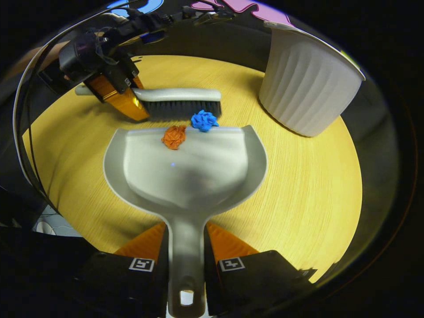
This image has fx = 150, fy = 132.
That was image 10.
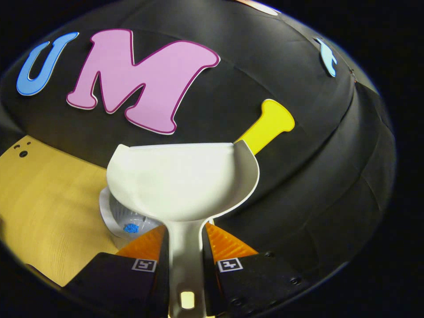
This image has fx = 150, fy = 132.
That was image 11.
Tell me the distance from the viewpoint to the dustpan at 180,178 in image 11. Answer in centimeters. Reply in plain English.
From where the picture was taken, the dustpan at 180,178 in image 11 is about 17.9 cm away.
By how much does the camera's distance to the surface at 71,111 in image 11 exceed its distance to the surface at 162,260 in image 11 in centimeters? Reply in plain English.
The surface at 71,111 in image 11 sits deeper in the scene than the surface at 162,260 in image 11, by 18.3 cm.
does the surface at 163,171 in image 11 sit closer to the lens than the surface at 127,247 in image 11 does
No
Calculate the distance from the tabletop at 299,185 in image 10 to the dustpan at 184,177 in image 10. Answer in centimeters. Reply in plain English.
Straight-line distance, the tabletop at 299,185 in image 10 to the dustpan at 184,177 in image 10: 18.4 cm.
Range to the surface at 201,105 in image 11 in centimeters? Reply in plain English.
The depth of the surface at 201,105 in image 11 is 35.5 cm.
